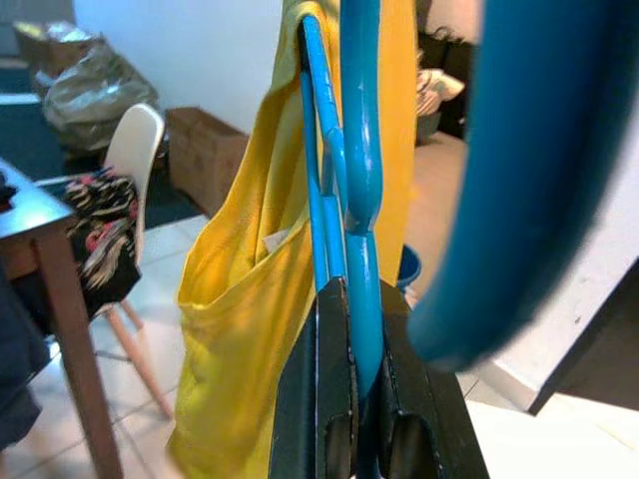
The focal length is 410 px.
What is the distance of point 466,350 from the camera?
2.39 inches

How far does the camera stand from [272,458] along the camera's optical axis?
0.063 meters

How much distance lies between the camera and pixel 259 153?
7.84 inches

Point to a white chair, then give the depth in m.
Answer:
(131, 161), 0.862 m

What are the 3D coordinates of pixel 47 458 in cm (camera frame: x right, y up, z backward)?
(-59.3, -49.0, -89.9)

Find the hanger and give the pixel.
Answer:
(349, 150)

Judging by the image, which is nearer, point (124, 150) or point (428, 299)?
point (428, 299)

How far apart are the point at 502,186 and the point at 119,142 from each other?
991 millimetres

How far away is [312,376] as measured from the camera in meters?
0.071

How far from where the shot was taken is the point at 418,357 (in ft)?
0.231

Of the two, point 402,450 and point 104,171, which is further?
point 104,171

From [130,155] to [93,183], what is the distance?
0.098m

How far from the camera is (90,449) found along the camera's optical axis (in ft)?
2.590

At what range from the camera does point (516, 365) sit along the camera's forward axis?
111.9cm

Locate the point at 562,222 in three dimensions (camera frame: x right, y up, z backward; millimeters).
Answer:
(31, 2, -51)

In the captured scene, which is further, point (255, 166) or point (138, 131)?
point (138, 131)

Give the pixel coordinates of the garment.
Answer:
[250, 298]

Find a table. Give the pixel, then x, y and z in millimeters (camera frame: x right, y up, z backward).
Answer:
[39,231], at (-350, 6, -512)

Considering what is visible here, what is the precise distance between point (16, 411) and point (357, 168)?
0.632 m

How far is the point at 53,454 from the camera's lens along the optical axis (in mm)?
907

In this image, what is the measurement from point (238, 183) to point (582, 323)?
1.039 m
